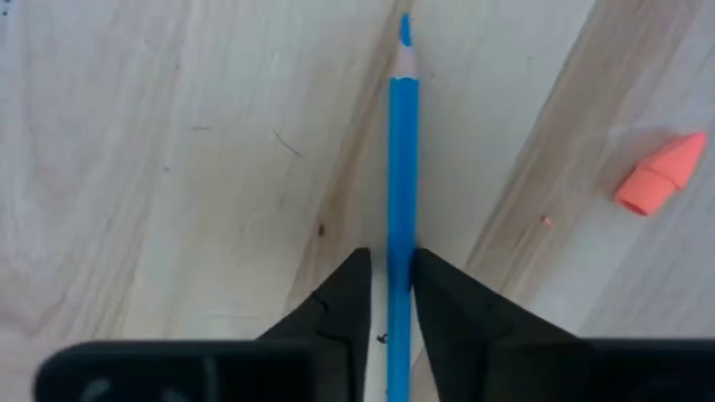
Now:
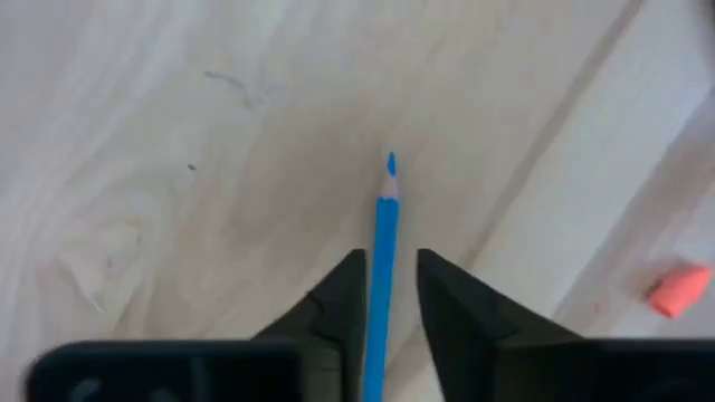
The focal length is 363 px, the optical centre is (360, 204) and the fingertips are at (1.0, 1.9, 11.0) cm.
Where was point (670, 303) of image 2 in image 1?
[644, 195]
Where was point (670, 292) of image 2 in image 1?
[645, 179]
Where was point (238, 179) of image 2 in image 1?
out of view
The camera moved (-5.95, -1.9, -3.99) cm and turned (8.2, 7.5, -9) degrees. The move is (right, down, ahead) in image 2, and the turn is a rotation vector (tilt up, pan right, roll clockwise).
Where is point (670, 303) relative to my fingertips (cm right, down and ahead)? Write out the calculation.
Same point in image 1: (644, 195)
Lens distortion: small
With the camera's turn undone = (644, 195) rotated by (-8.2, -7.5, 9) degrees = (572, 284)
Parallax in x = 572 - 670 = -98 px
Pixels from centre = 572 - 360 = 212 px
Depth = (focal length × move right - pixels from centre × move ahead) / parallax = (363 × (-5.95) - 212 × (-3.99)) / (-98) = (-2159.85 - (-845.88)) / (-98) = -1313.97 / (-98) = 13.4 cm
Right of the camera ≈ 11.6 cm
Down from the camera ≈ 3.7 cm
Offset = (right, down, depth) - fingertips = (11.6, 3.7, 13.4) - (1.0, 1.9, 11.0) = (10.6, 1.8, 2.4) cm
If I closed now, would that point be between the fingertips? no
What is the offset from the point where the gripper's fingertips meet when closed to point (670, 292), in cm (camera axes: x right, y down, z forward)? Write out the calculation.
Same point in image 1: (645, 179)
Lens distortion: small
With the camera's turn undone = (645, 179) rotated by (-8.2, -7.5, 9) degrees = (574, 269)
Parallax in x = 574 - 670 = -96 px
Pixels from centre = 574 - 360 = 214 px
Depth = (focal length × move right - pixels from centre × move ahead) / parallax = (363 × (-5.95) - 214 × (-3.99)) / (-96) = (-2159.85 - (-853.86)) / (-96) = -1305.99 / (-96) = 13.6 cm
Right of the camera ≈ 11.8 cm
Down from the camera ≈ 3.3 cm
Offset = (right, down, depth) - fingertips = (11.8, 3.3, 13.6) - (1.0, 1.9, 11.0) = (10.8, 1.4, 2.6) cm
If I closed now, would that point be between the fingertips? no
